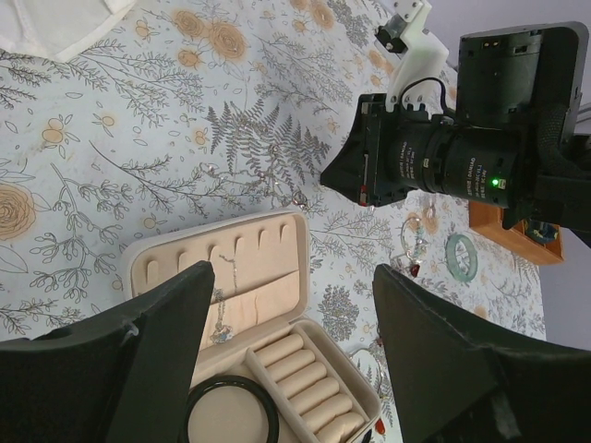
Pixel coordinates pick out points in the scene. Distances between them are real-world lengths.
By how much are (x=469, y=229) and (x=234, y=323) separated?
458mm

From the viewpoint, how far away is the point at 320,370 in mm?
305

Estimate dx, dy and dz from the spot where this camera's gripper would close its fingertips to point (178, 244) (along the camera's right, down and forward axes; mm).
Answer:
(-80, -6, 103)

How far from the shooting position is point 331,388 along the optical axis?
29.6 centimetres

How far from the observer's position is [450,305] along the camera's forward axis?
100mm

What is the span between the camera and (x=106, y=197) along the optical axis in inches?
10.96

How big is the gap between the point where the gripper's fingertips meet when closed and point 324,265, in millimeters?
250

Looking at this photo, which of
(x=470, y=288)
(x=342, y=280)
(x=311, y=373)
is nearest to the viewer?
(x=311, y=373)

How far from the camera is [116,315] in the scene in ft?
0.295

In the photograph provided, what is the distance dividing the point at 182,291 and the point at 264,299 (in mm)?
211

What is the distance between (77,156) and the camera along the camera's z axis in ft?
0.891

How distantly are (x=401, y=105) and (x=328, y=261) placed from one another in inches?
7.07

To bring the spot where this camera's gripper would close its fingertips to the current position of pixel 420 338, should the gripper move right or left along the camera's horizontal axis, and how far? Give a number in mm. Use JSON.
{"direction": "right", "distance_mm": 36}

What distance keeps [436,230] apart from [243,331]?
0.352 meters

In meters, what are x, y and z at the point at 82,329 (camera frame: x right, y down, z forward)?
(-0.048, 0.023, 0.080)

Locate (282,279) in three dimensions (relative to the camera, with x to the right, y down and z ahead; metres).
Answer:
(-0.014, 0.048, 0.326)

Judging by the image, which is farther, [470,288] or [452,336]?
[470,288]

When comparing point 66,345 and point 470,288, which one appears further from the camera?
point 470,288

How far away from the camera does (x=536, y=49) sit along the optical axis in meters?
0.212

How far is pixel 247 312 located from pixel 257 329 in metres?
0.019

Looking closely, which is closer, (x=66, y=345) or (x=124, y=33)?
(x=66, y=345)

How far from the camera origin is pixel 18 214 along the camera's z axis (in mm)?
243

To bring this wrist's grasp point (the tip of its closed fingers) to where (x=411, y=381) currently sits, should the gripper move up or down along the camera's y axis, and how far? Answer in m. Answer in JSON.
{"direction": "down", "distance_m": 0.025}

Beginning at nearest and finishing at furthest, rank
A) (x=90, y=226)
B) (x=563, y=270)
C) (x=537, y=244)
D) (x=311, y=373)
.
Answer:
(x=90, y=226) < (x=311, y=373) < (x=537, y=244) < (x=563, y=270)

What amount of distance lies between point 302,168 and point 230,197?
10.0 centimetres

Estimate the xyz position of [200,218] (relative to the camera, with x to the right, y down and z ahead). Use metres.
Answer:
(-0.086, -0.007, 0.321)

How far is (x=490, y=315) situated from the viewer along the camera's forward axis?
590 millimetres
